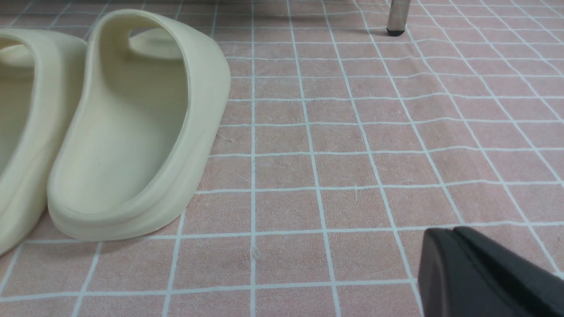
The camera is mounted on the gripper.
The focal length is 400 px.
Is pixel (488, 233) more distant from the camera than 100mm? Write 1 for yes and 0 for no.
1
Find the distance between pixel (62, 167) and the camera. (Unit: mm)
Around 279mm.
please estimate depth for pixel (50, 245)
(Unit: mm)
268mm.
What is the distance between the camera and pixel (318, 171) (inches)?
Around 12.7in.
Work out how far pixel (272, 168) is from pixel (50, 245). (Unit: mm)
The distance is about 165mm.
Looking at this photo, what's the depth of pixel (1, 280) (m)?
Approximately 0.248m.
